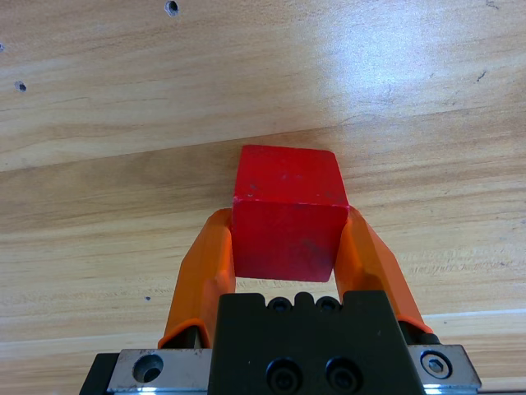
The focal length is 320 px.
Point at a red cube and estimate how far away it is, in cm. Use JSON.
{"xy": [291, 206], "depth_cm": 11.4}
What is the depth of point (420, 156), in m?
0.142
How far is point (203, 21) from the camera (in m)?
0.114
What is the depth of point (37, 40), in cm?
11.9
